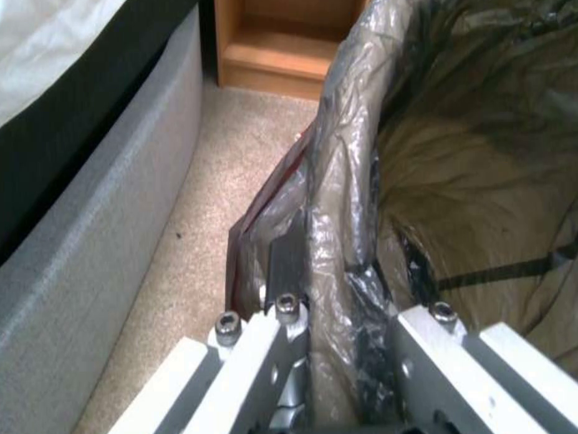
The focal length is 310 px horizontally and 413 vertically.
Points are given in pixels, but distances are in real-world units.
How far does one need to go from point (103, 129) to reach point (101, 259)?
0.14 meters

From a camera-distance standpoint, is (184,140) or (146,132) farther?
(184,140)

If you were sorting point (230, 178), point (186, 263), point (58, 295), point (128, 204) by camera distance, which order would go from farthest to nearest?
point (230, 178) → point (186, 263) → point (128, 204) → point (58, 295)

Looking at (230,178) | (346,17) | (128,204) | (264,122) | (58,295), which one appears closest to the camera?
(58,295)

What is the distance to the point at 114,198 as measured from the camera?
41.6cm

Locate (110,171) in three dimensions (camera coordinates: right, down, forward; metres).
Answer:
(-0.244, -0.047, 0.415)

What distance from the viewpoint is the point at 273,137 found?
805 mm

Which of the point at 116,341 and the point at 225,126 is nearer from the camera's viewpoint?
the point at 116,341

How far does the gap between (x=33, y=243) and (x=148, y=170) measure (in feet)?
0.65

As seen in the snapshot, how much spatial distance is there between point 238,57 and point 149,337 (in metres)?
0.63

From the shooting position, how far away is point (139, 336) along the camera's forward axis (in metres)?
0.49

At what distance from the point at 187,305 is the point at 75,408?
0.608 ft

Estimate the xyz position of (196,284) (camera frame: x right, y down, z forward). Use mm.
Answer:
(-169, 92, 555)

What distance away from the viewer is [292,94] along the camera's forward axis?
0.92m

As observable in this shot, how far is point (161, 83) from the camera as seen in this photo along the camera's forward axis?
55.9 cm

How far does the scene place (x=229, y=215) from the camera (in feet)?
2.13

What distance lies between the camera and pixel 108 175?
0.41 m

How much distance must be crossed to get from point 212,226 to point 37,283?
33.2 centimetres

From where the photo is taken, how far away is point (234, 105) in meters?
0.87

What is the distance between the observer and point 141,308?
0.52 meters

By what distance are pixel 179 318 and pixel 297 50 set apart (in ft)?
2.29

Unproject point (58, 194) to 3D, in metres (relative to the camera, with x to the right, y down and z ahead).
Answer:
(-0.282, -0.021, 0.369)
